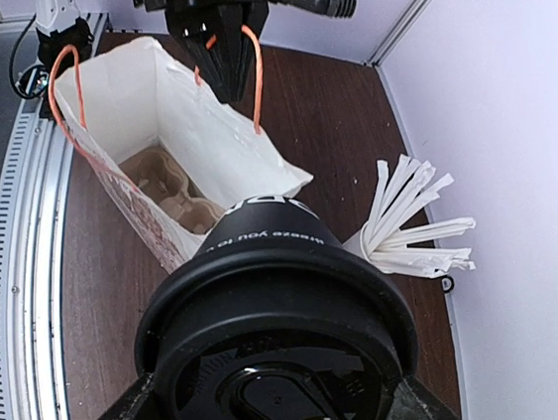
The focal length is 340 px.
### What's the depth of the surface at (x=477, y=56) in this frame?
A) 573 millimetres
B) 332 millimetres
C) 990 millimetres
A)

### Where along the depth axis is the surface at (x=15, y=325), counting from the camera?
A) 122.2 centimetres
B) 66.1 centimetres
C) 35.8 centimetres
C)

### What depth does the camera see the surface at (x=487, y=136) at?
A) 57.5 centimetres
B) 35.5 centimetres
A)

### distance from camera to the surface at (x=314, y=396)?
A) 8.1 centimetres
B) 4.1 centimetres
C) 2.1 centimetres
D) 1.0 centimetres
A)

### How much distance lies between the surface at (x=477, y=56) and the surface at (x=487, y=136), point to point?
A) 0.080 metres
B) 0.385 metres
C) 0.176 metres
C)

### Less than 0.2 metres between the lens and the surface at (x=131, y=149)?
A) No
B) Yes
A)

